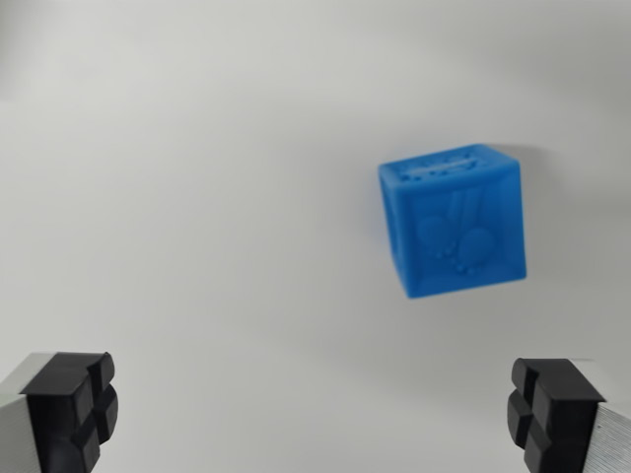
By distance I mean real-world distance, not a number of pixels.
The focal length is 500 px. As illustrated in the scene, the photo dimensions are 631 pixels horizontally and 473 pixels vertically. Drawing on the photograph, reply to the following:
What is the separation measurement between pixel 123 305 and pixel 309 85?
0.158 meters

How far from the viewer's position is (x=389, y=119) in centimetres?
25.4

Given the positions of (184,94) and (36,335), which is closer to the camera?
(184,94)

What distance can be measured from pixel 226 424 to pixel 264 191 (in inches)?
5.80

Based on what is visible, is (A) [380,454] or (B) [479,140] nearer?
(B) [479,140]

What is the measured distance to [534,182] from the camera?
265 mm

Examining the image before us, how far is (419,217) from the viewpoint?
219mm

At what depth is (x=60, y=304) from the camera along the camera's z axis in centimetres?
27.9

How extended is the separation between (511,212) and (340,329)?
0.119 meters

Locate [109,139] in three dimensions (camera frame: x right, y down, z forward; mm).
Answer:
(-108, -50, 253)

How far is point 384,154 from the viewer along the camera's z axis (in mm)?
259

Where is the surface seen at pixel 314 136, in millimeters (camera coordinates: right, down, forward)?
(-5, -52, 255)

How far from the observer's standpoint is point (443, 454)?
31.6cm

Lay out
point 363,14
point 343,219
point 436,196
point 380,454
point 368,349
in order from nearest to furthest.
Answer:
point 436,196
point 363,14
point 343,219
point 368,349
point 380,454

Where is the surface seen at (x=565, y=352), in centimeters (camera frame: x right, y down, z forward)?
(14.2, 6.7, 29.5)

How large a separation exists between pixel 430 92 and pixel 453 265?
3.50 inches

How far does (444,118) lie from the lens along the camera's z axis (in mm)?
254

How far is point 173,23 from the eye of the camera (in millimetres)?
238

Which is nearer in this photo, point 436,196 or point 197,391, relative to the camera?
point 436,196

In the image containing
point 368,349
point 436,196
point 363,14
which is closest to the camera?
point 436,196

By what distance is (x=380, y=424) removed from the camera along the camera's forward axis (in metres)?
0.308

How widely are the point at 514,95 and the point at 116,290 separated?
0.234 meters

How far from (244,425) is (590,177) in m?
0.242
